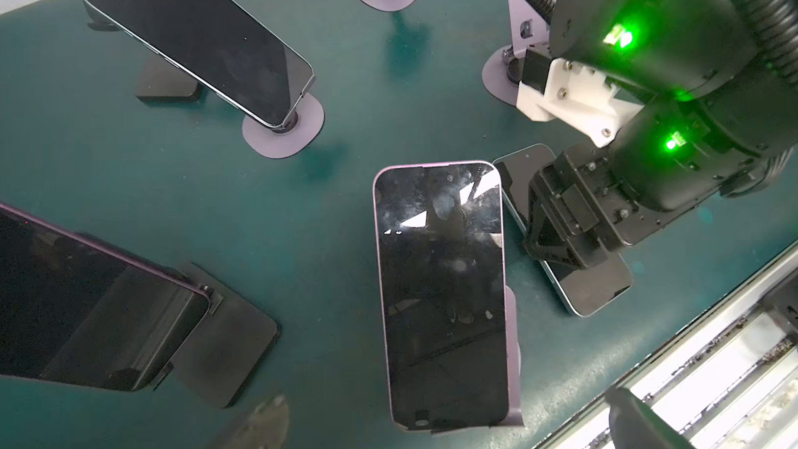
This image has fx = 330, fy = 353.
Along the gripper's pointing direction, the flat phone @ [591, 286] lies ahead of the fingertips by 16.6 centimetres.
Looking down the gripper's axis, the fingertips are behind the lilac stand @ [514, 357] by 8.0 centimetres.
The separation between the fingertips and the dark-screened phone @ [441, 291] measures 9.2 centimetres.
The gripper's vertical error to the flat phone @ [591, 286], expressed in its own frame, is 8.4 centimetres down.
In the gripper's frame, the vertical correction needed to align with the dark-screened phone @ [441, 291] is 2.7 centimetres down.
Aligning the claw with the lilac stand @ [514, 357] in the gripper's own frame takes 4.3 centimetres right and 6.7 centimetres down.
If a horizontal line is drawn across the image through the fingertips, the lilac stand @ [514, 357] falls above it.
